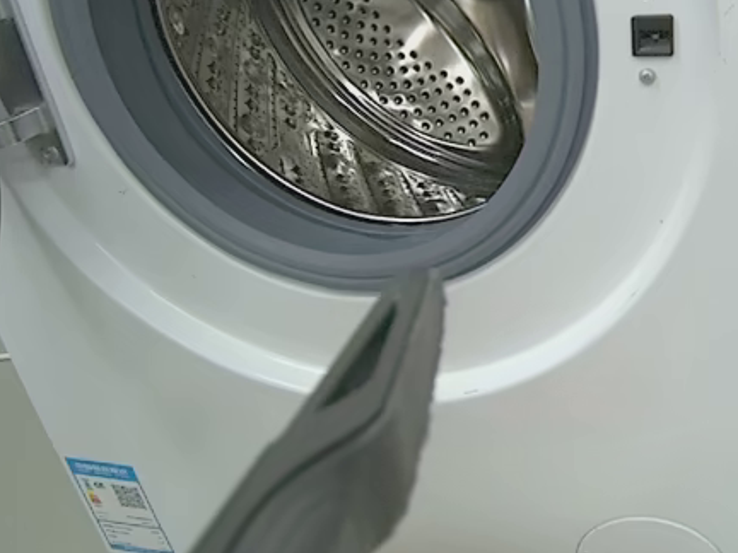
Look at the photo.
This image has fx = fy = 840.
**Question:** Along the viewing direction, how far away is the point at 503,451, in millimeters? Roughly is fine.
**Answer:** 602 mm

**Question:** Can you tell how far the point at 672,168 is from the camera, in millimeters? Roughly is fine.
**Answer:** 459 mm

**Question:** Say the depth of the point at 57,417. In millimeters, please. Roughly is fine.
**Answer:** 776 mm

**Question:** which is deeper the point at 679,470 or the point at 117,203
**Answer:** the point at 117,203

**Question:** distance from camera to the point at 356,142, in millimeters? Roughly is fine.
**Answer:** 933 mm

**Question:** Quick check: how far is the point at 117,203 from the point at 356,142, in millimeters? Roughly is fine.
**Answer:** 338 mm

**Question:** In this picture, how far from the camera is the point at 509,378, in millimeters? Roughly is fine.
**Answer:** 567 mm

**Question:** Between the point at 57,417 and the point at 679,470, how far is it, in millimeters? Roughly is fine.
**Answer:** 507 mm

